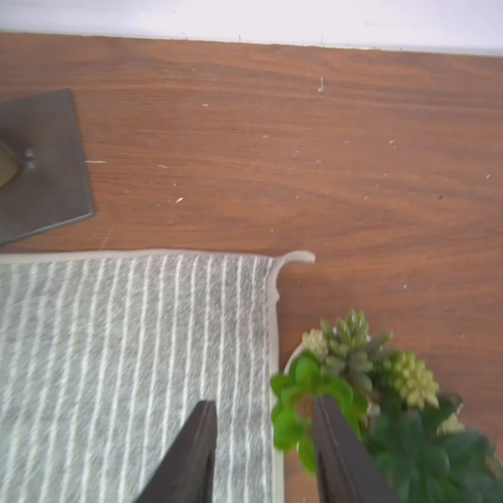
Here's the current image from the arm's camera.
| three-part end effector move to the potted succulent seen at (436, 460) | 8.9 centimeters right / 5.8 centimeters down / 1.9 centimeters forward |
